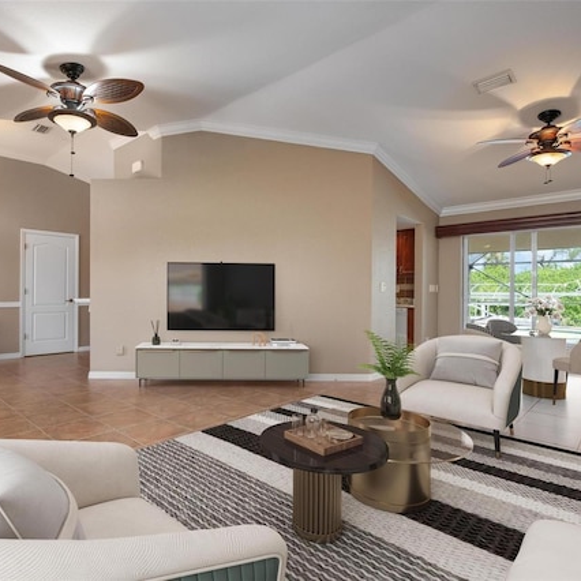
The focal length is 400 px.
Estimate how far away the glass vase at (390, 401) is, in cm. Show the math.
Edges: (388, 378), (391, 420)
Actual size ≈ 24.4 cm
Size in the image = √((391 − 388)² + (420 − 378)²) = 42 px
Depth = focal length × actual size / size in the image = 400 × 24.4 / 42 = 232.4 cm
